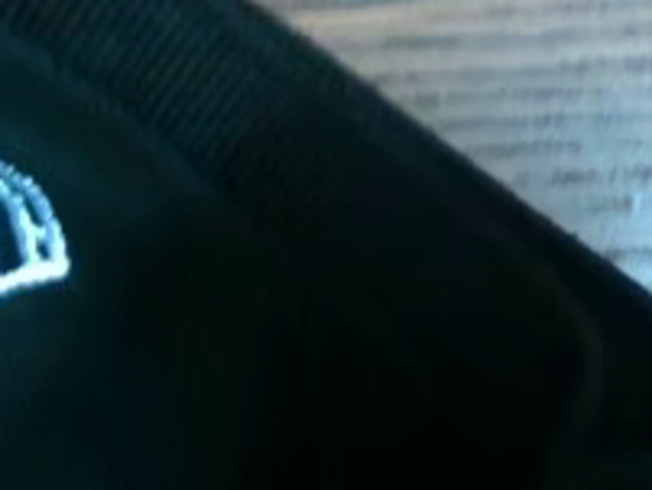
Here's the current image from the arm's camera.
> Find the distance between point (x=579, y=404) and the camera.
about 0.106 metres
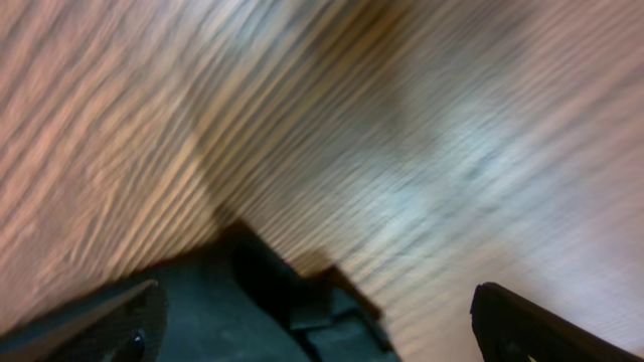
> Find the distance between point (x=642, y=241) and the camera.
about 0.137 metres
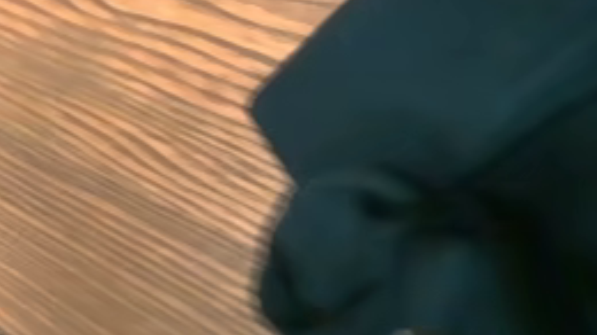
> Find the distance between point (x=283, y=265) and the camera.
about 0.206 metres
